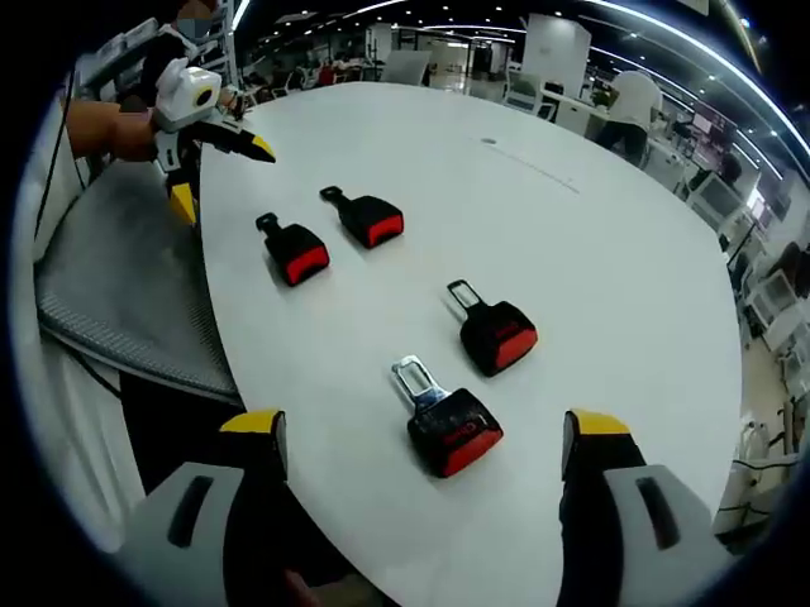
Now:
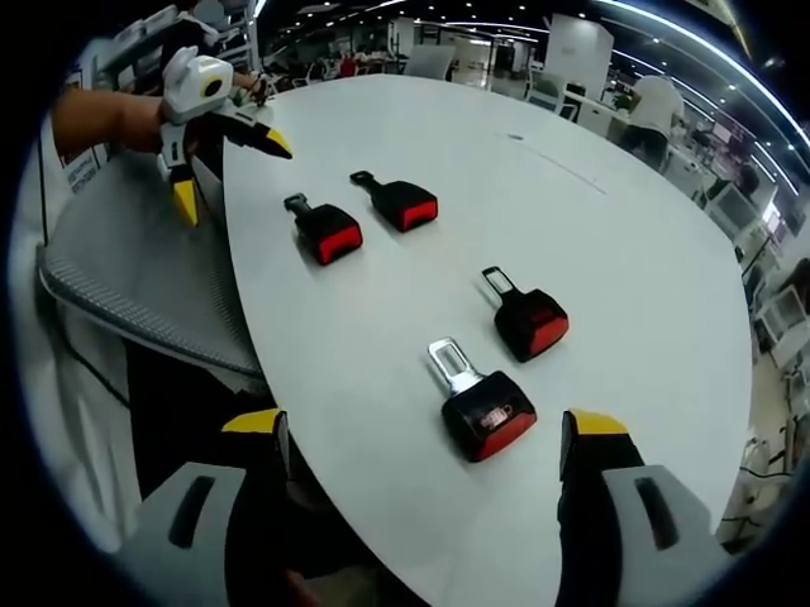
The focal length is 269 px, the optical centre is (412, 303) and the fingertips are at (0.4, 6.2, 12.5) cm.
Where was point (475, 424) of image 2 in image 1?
[441, 441]
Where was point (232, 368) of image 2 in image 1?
[211, 390]
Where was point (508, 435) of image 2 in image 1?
[473, 452]
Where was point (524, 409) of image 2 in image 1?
[488, 425]
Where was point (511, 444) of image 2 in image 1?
[478, 460]
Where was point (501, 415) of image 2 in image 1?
[465, 432]
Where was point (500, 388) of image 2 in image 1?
[464, 406]
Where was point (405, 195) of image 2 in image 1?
[371, 211]
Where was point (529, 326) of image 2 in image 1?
[494, 342]
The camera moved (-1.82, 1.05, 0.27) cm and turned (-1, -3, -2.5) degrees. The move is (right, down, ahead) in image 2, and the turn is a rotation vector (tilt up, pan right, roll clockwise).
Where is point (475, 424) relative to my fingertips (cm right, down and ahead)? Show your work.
In image 1: (441, 441)
Lens distortion: too large to triangulate
Estimated depth ≈ 15.0 cm
Right of the camera ≈ 3.9 cm
Down from the camera ≈ 7.5 cm
From the fingertips = (right, down, depth) − fingertips = (3.9, 7.5, 15.0) − (0.4, 6.2, 12.5) = (3.5, 1.3, 2.5) cm
Between the fingers? no
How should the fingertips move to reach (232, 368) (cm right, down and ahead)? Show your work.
In image 1: (211, 390)
Lens distortion: too large to triangulate
Estimated depth ≈ 17.7 cm
Right of the camera ≈ -14.5 cm
Down from the camera ≈ 5.3 cm
From the fingertips = (right, down, depth) − fingertips = (-14.5, 5.3, 17.7) − (0.4, 6.2, 12.5) = (-14.9, -0.9, 5.2) cm
Between the fingers? no
